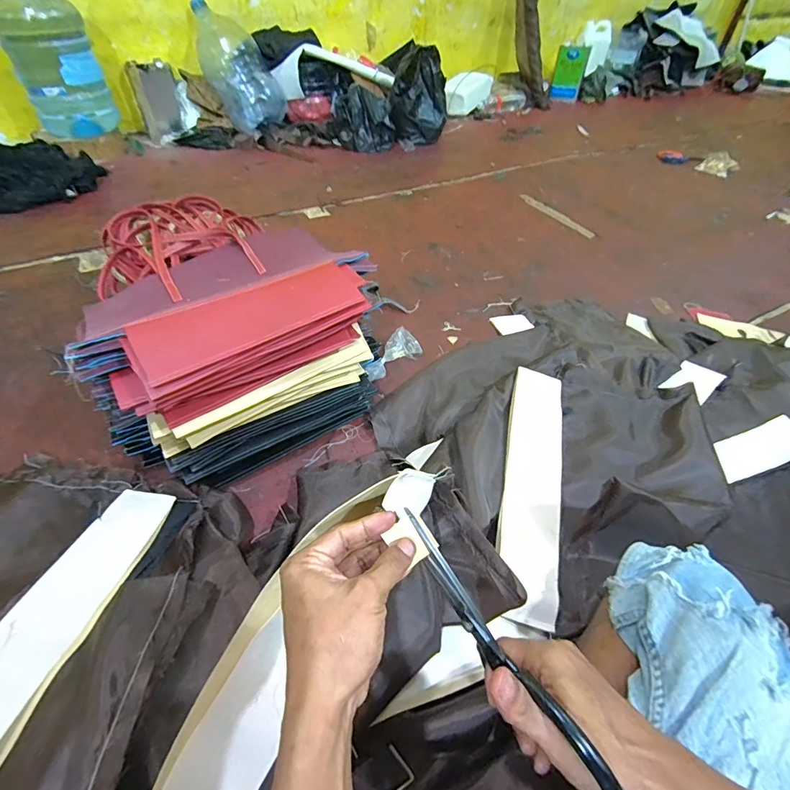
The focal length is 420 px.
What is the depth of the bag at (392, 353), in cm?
84.0
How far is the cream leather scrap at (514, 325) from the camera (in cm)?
94.5
